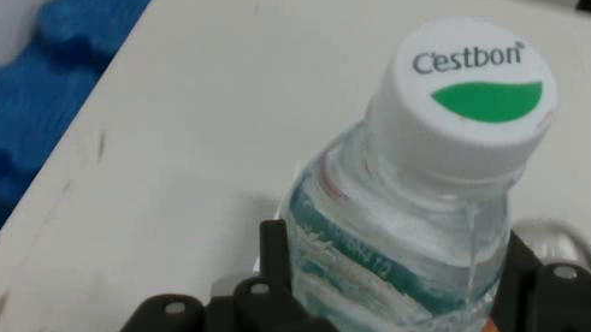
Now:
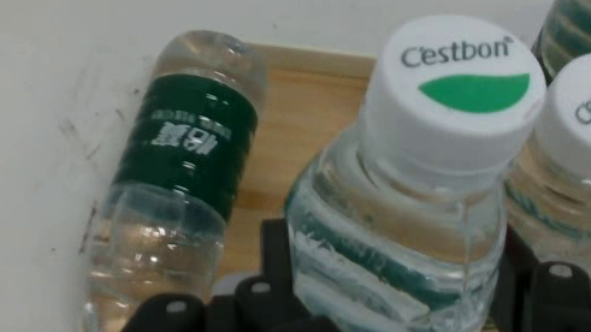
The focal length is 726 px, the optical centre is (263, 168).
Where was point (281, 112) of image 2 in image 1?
out of view
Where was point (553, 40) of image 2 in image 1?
out of view
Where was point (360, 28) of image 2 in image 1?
out of view
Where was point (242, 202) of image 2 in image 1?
out of view
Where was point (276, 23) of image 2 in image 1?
out of view
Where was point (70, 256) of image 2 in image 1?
out of view
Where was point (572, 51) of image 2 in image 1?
out of view
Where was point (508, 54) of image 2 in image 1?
moved
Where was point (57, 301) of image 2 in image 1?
out of view
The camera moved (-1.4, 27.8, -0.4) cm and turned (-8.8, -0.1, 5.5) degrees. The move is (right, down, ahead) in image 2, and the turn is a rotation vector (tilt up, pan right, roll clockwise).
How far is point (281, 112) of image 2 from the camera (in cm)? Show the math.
In image 1: out of view, so can't triangulate
Estimated depth ≈ 41.4 cm
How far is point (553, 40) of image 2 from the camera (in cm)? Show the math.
In image 1: out of view, so can't triangulate
Estimated depth ≈ 30.2 cm
